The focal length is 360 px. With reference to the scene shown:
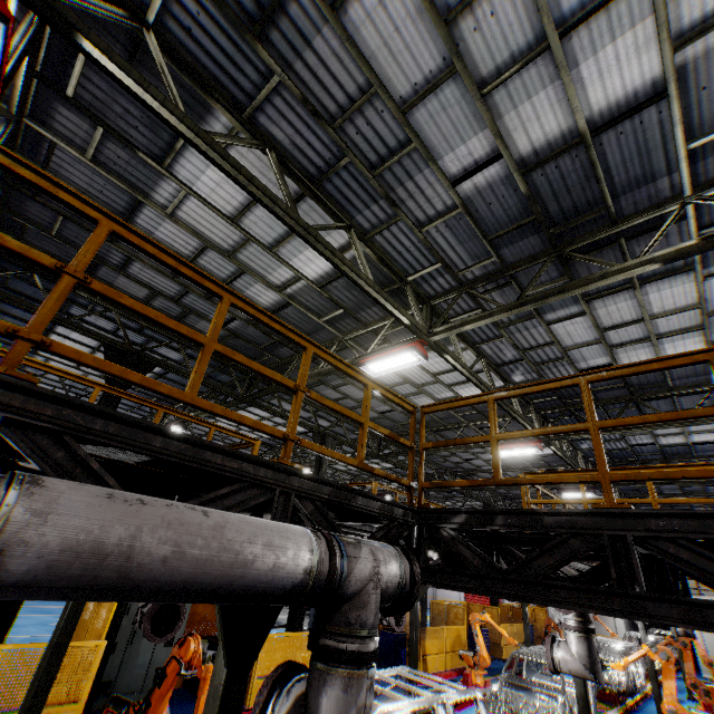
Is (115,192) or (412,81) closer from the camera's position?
(412,81)

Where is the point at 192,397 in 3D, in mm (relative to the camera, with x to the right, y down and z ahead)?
(-1259, 311, 2730)

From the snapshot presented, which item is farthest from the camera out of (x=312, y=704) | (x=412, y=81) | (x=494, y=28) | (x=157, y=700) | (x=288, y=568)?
(x=157, y=700)

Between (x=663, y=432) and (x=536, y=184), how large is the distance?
13.1 meters

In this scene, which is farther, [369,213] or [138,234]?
[369,213]

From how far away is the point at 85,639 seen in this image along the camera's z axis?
803 centimetres

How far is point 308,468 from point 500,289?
51.5 ft

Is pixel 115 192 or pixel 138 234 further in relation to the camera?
pixel 115 192

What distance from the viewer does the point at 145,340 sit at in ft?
39.7

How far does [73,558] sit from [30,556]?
0.15 meters

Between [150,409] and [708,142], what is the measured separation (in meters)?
20.3

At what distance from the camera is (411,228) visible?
6.77 metres

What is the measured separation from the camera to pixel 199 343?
2.90m

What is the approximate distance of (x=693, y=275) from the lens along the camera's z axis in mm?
7051

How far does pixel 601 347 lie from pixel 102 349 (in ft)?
53.3

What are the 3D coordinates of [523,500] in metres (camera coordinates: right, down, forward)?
(3.40, 2.92, 7.28)

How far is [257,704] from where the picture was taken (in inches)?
105

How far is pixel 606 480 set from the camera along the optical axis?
3.24 meters

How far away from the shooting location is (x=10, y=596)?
4.83ft

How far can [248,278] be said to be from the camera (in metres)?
8.68

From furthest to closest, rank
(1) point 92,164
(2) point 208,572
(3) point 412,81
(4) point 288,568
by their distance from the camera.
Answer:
(1) point 92,164 → (3) point 412,81 → (4) point 288,568 → (2) point 208,572

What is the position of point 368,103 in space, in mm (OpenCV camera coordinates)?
(167, -3610, 5078)

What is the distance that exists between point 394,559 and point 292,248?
6365 millimetres
